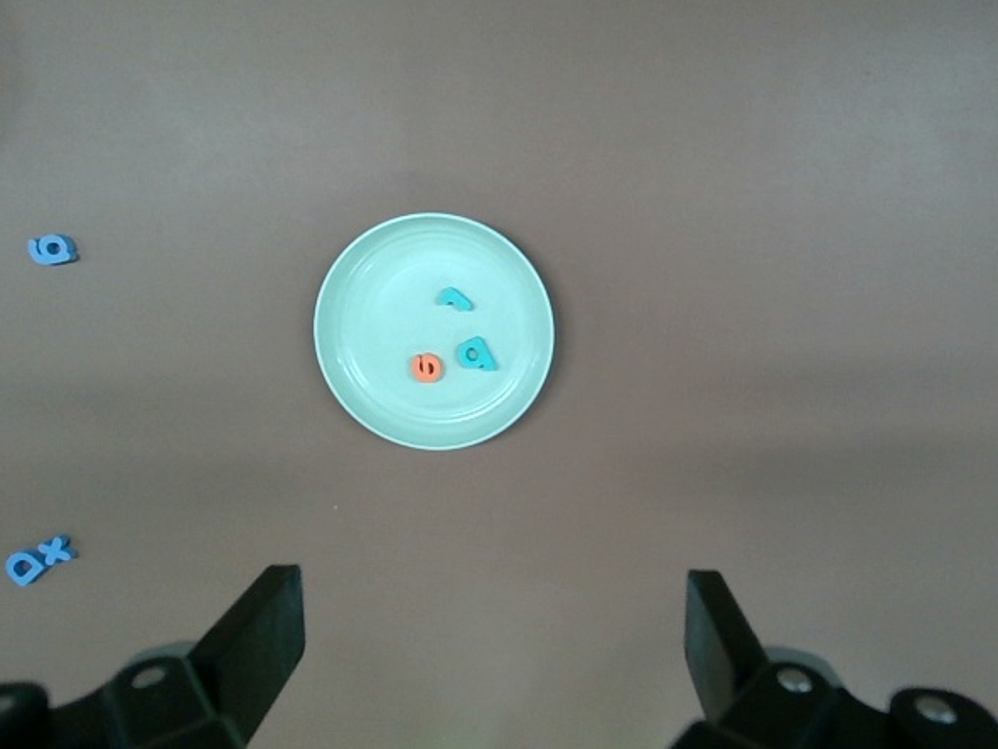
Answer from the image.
Question: How should I move, left or right, to get my gripper in line with the blue plate at 380,317? Format: JSON
Answer: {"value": "left"}

Question: How far is the blue plate at 380,317 from where the picture was taken (centimetres)? Roughly is fine. Format: JSON
Answer: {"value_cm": 56}

